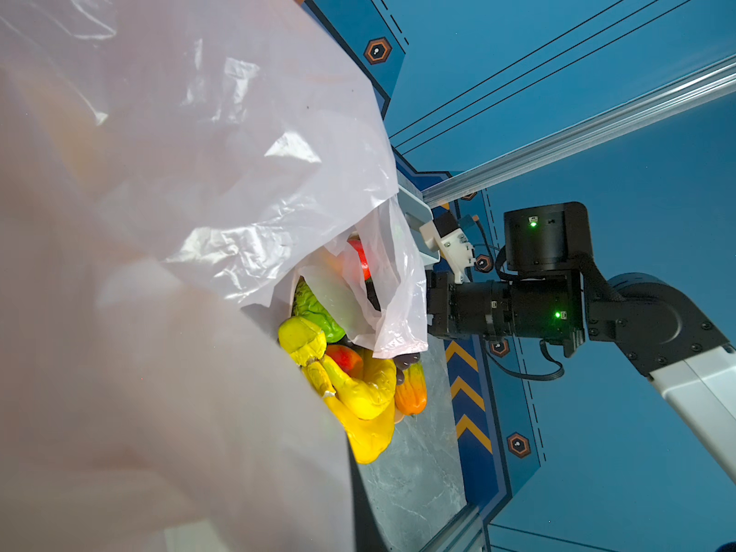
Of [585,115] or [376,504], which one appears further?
[585,115]

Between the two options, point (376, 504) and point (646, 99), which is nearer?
point (376, 504)

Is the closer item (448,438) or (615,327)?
(615,327)

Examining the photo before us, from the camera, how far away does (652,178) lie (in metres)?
0.695

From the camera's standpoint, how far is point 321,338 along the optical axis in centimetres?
27.6

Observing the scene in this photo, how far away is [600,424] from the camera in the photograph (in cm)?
66.6

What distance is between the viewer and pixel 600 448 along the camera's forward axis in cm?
66.0

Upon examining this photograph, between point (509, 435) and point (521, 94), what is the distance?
67.7cm

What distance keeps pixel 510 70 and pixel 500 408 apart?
0.660 m

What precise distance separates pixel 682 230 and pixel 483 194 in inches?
14.73

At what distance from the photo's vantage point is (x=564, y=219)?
308 millimetres

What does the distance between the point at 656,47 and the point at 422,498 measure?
0.831 m

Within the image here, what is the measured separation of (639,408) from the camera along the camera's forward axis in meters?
0.644

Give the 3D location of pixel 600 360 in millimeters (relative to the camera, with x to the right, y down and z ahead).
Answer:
(460, 158, 684)

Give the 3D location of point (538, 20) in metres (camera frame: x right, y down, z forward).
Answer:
(0.265, -0.377, 0.518)

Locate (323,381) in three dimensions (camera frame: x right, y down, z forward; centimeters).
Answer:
(-4.1, 8.7, 27.1)

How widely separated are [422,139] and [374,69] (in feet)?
0.728

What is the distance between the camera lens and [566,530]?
0.662 m

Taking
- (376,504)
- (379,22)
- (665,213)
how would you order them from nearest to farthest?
(376,504) < (379,22) < (665,213)

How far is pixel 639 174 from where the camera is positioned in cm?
70.7

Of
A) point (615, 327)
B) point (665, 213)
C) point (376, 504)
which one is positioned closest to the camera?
point (615, 327)

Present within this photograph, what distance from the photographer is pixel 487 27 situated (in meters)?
0.515

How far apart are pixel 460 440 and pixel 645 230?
57.1 cm
